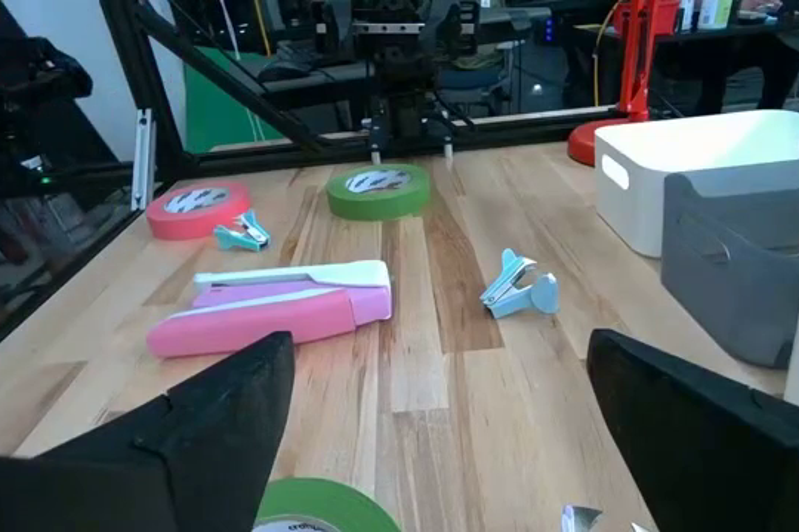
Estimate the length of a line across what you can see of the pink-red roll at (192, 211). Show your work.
Physical span ≈ 11.4 cm
Edges: (150, 224), (248, 196)
Span in the image = √((248 - 150)² + (224 - 196)²) = 102 px
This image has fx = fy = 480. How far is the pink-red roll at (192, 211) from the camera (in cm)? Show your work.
Distance from the camera = focal length × physical span / span in the image = 480 × 11.4 / 102 = 53.6 cm
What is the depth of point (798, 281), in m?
0.253
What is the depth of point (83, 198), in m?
0.601
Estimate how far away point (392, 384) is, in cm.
31.2
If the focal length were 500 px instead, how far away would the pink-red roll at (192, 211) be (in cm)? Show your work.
Distance from the camera = focal length × physical span / span in the image = 500 × 11.4 / 102 = 55.9 cm
